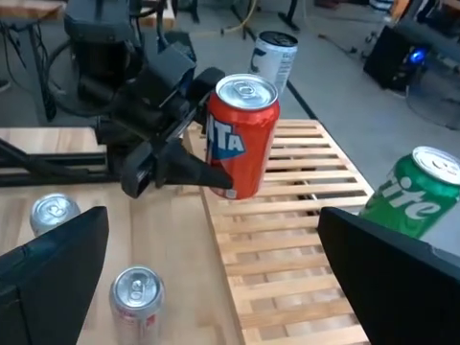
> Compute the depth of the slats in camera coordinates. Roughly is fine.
15 inches
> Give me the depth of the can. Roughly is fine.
11 inches
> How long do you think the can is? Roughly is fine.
5 inches
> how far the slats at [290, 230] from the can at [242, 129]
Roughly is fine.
7 inches
